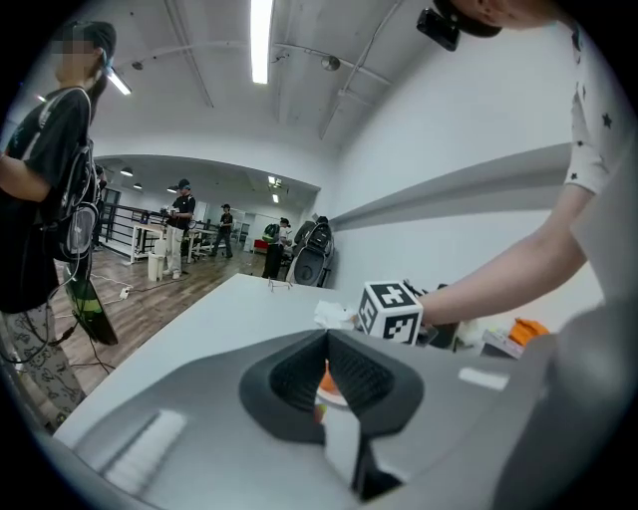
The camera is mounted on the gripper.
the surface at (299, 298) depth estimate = 0.66 metres
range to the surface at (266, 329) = 0.37 metres
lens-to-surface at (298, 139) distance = 2.38 metres
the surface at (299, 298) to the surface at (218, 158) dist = 2.87 metres
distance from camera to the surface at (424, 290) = 0.73 metres
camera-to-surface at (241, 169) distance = 2.32 metres
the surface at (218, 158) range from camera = 2.06 metres
